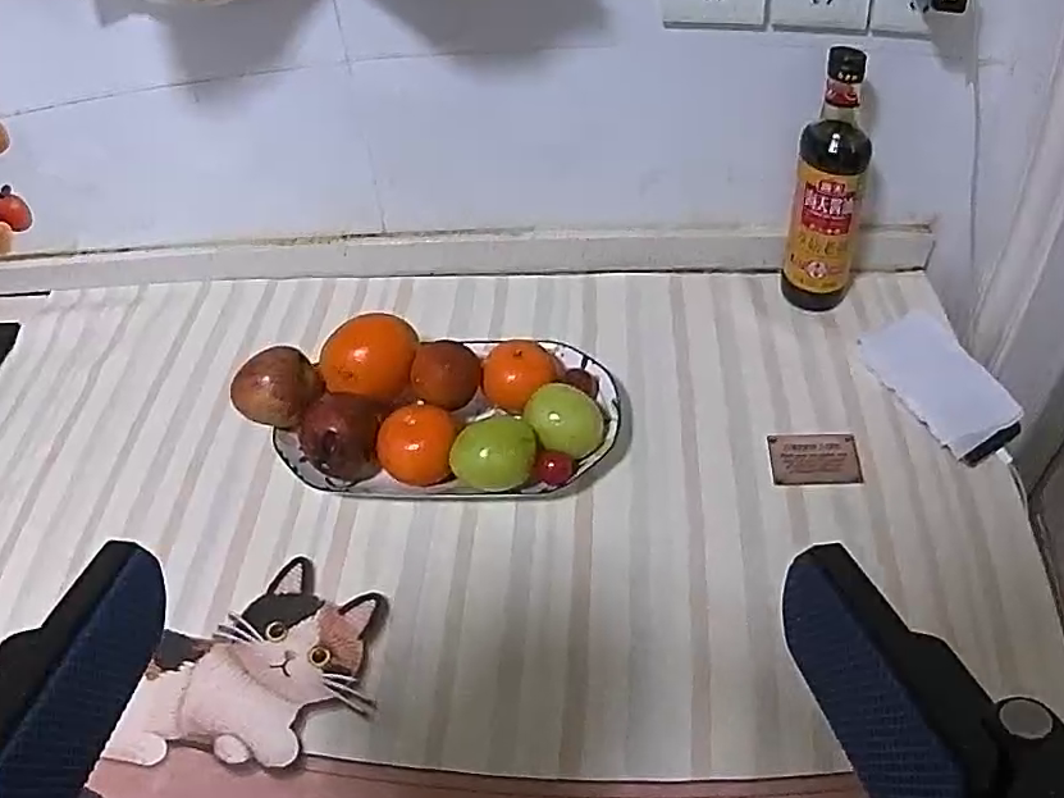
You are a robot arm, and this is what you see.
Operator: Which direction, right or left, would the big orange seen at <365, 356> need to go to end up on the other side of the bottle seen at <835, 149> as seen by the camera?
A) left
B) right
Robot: B)
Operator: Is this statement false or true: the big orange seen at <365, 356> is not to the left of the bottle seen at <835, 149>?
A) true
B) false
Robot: B)
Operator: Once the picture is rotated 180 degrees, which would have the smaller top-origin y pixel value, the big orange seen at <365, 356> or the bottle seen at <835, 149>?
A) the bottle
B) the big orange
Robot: B)
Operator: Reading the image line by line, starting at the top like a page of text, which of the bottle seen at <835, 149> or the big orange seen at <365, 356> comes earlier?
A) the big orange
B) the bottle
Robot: B)
